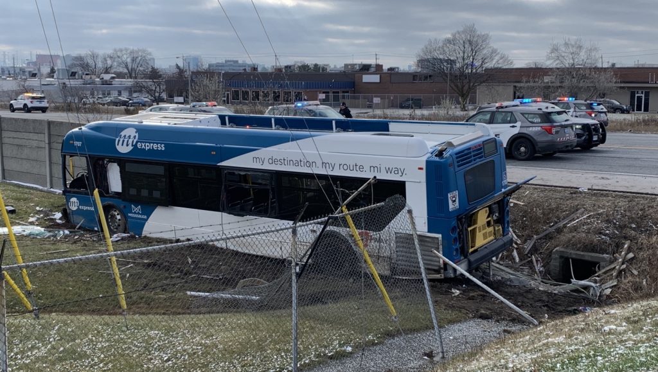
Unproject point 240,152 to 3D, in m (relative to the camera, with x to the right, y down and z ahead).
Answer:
(-1.53, -0.58, 11.56)

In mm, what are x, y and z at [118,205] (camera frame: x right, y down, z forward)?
(-4263, 404, 13492)

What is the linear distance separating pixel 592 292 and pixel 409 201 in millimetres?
3410

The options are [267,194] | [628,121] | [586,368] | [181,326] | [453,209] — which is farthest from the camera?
[628,121]

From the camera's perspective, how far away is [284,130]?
39.8 ft

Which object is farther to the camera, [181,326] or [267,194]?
[267,194]

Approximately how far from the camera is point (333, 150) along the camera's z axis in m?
10.6

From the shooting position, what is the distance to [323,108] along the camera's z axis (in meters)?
24.5

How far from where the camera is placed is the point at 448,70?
228ft

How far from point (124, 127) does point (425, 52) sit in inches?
2486

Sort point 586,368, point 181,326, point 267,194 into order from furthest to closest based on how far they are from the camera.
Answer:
1. point 267,194
2. point 181,326
3. point 586,368

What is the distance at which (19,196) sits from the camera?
1877 cm

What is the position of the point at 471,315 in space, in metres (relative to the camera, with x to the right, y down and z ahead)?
(1.90, 1.73, 8.85)

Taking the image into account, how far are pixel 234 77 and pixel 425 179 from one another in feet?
172

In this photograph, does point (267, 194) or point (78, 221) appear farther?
point (78, 221)

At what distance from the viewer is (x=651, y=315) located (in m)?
7.33

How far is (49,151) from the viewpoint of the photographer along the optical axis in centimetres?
2025

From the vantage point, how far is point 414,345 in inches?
294

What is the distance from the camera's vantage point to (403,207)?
9.41m

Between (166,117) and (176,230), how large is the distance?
301cm

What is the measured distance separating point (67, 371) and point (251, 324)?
1.92 m

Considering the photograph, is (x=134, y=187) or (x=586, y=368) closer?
(x=586, y=368)

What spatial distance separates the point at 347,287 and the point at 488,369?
2385 mm
